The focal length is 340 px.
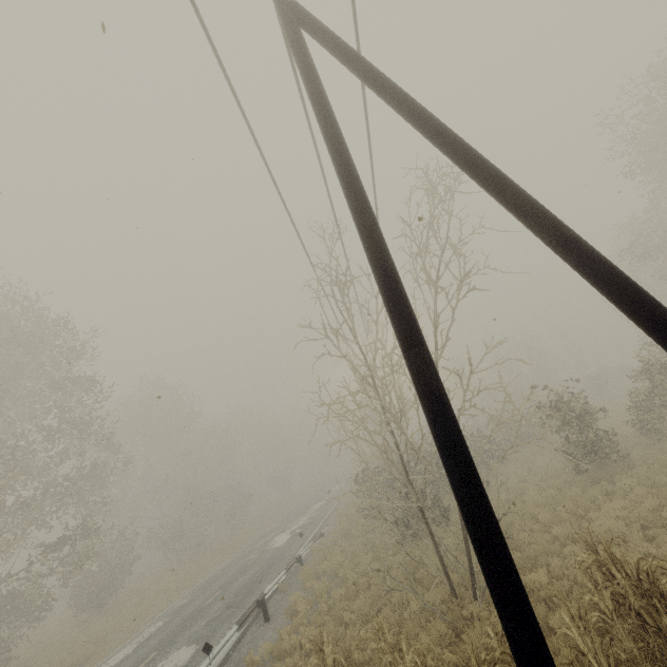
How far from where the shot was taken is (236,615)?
13451 millimetres

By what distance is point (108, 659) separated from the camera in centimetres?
1417

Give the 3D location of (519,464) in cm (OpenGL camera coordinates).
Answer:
(1142, -806, -2062)

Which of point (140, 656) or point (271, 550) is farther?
point (271, 550)

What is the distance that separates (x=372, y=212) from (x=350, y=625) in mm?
11437

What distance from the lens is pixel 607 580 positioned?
6064 mm

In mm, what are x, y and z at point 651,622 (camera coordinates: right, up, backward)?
(4916, -4459, -5182)

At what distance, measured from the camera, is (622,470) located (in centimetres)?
1387

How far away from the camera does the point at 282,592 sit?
14695 mm

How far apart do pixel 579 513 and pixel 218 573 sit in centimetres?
2082

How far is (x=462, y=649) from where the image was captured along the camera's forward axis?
22.5ft

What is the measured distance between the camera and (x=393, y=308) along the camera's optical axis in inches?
129

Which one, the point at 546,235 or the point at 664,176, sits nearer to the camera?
the point at 546,235

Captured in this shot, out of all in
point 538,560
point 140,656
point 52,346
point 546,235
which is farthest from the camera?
point 52,346

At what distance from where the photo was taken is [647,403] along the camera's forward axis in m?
15.3

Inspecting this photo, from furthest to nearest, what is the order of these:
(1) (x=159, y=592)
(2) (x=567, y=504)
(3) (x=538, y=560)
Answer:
(1) (x=159, y=592), (2) (x=567, y=504), (3) (x=538, y=560)

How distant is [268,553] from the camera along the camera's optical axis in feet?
70.9

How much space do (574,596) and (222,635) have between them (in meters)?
11.6
